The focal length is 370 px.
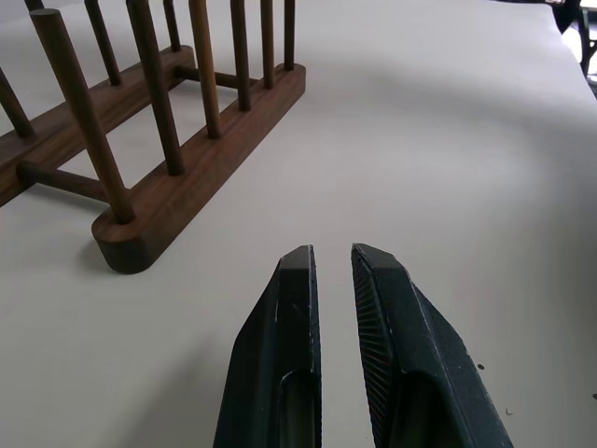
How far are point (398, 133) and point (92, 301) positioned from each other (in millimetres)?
204

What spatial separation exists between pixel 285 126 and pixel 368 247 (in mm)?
177

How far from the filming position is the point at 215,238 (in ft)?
0.574

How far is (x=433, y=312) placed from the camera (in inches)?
2.75

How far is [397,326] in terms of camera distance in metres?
0.065

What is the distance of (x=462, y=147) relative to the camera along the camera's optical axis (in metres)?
0.240

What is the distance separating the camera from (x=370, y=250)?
92 mm

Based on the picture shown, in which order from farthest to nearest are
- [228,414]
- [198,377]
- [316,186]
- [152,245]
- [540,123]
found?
[540,123], [316,186], [152,245], [198,377], [228,414]

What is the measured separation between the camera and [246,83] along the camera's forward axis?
0.221m

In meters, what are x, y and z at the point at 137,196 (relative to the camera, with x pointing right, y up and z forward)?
(-0.072, 0.013, 0.165)

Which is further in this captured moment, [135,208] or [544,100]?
[544,100]

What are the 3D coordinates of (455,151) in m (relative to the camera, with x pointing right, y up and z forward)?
(0.101, 0.047, 0.236)

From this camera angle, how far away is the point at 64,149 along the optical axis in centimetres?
21.3

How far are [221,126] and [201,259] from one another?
0.088m

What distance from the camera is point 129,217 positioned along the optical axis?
0.153 meters

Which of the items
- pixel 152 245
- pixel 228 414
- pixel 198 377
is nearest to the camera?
pixel 228 414

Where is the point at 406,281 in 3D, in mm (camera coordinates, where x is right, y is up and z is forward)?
(22, -11, 75)

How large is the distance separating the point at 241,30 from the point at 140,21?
7.8cm

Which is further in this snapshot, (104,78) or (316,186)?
(104,78)

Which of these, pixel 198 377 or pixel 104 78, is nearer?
pixel 198 377

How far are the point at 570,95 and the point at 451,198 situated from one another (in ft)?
0.667

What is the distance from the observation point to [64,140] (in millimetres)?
213

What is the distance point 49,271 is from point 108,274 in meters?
0.025
